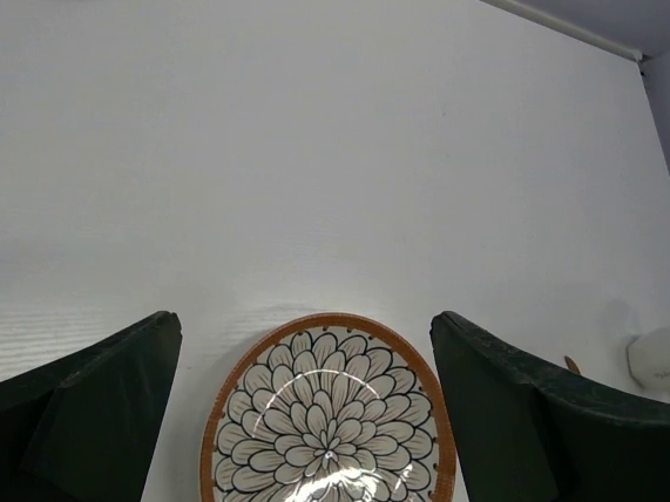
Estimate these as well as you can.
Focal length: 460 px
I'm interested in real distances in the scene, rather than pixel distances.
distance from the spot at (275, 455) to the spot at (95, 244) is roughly 19.9cm
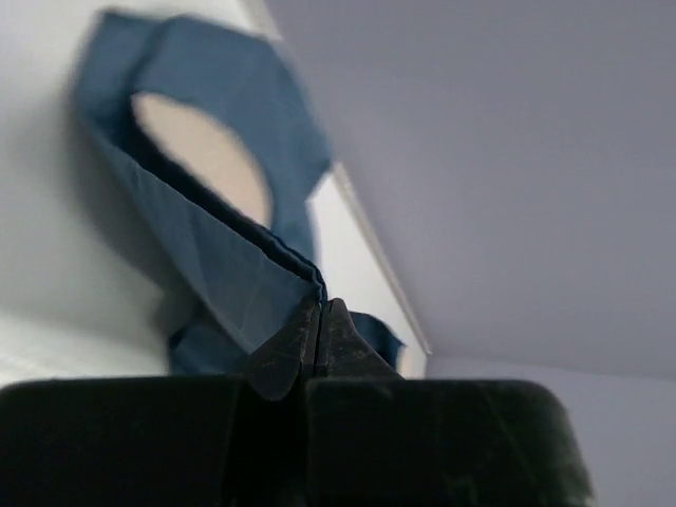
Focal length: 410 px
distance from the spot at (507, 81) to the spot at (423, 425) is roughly 40.8cm
